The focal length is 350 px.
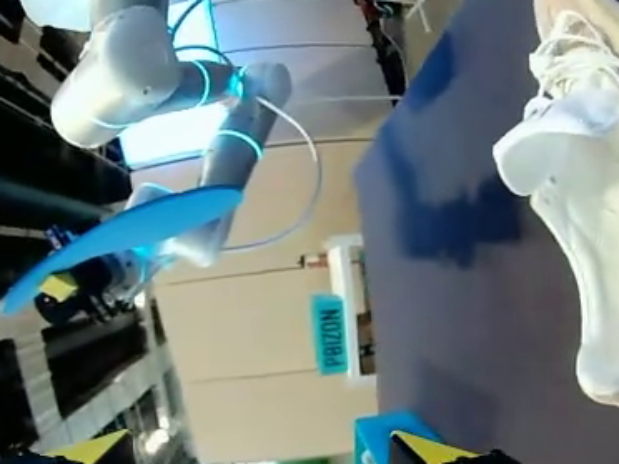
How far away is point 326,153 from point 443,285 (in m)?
1.79

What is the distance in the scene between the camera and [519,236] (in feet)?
1.15

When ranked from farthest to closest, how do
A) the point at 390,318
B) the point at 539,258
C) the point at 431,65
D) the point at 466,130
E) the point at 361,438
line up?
the point at 390,318 > the point at 361,438 > the point at 431,65 > the point at 466,130 > the point at 539,258

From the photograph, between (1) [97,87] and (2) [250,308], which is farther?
(2) [250,308]

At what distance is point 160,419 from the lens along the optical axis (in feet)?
21.74

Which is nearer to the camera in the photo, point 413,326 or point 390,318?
point 413,326

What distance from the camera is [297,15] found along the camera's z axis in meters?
2.28

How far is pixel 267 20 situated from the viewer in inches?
88.64

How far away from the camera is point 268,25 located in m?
2.25

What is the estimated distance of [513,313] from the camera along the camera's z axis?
1.194ft

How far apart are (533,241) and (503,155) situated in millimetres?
238

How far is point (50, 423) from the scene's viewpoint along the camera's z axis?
362.3cm

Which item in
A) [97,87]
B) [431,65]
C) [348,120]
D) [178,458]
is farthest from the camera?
[178,458]

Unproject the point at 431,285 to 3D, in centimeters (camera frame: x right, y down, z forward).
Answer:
(22.2, 8.8, 60.5)

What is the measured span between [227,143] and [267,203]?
159.5 cm

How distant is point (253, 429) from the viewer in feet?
7.87

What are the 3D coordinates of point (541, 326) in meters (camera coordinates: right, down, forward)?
(0.252, 0.085, 0.308)

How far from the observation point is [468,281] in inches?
18.70

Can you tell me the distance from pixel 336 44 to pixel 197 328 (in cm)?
229.6

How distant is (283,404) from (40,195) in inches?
188.17

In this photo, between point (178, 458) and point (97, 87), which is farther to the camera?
point (178, 458)

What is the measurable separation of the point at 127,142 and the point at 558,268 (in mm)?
2125

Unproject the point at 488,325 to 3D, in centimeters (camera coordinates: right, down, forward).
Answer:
(24.5, 11.2, 42.0)
